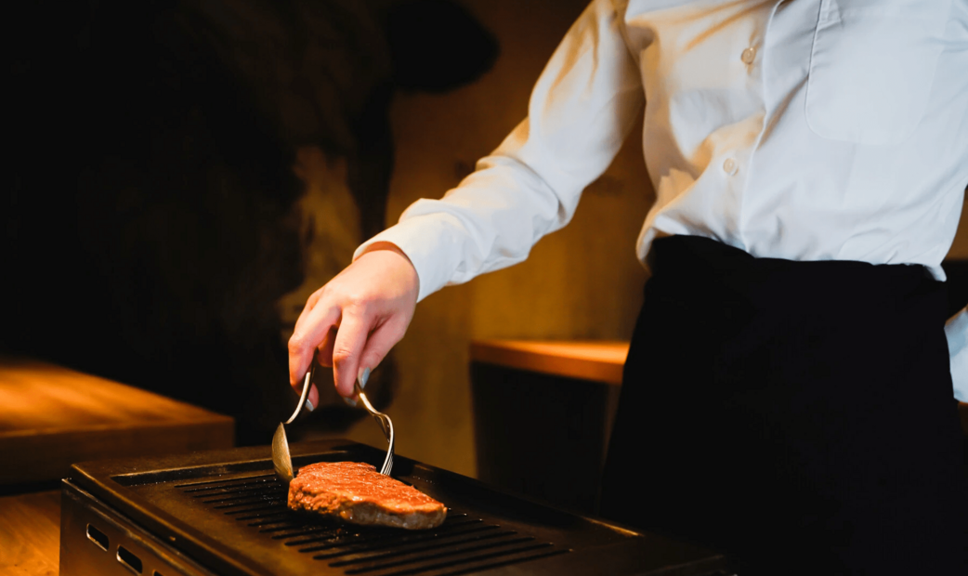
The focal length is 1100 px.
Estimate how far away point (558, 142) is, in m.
1.182
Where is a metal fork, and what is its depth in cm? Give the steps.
Position in the image: (383, 425)
Endpoints: (359, 378), (392, 468)
Size in the image = √((392 - 359)² + (468 - 378)²) = 96 px
Actual size ≈ 8.4 cm
Depth = focal length × actual size / size in the image = 1100 × 8.4 / 96 = 96.2 cm
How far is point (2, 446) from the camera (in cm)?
121.8
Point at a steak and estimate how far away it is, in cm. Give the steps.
Position in the image: (362, 497)
Endpoints: (293, 481), (445, 514)
Size in the image = √((445 - 293)² + (514 - 481)²) = 156 px
Actual size ≈ 11.7 cm
Depth = focal length × actual size / size in the image = 1100 × 11.7 / 156 = 82.5 cm
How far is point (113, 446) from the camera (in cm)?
132.2
